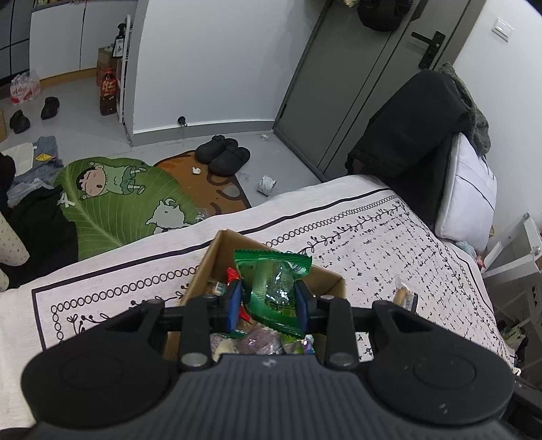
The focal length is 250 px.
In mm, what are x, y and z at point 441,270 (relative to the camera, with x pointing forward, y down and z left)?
(461, 101, -386)

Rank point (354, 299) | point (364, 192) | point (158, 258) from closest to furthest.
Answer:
point (158, 258) < point (354, 299) < point (364, 192)

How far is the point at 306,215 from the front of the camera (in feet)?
1.40

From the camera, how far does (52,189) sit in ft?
2.20

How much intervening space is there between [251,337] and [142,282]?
149 millimetres

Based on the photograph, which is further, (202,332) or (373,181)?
(373,181)

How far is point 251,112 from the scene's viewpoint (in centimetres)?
135.5

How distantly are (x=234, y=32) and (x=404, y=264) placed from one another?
3.731 ft

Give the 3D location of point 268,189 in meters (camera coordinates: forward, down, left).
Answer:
(1.108, -0.162, 0.000)

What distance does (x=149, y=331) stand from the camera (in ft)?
0.23

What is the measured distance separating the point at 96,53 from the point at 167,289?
2149 mm

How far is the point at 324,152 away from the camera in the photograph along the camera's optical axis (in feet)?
4.25

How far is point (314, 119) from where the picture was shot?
1288 millimetres

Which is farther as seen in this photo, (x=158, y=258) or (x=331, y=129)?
(x=331, y=129)

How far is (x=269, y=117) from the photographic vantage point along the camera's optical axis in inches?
57.66

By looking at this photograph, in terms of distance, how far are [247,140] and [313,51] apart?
0.65 m

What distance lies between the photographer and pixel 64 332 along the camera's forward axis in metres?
0.20

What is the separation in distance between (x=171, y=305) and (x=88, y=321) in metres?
0.11

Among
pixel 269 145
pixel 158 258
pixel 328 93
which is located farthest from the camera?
pixel 269 145

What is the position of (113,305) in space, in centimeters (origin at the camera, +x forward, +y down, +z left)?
(24.6, 9.4, 18.2)

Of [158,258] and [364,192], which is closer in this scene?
[158,258]

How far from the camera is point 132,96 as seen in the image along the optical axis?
0.91 m

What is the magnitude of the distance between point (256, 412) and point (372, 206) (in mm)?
535
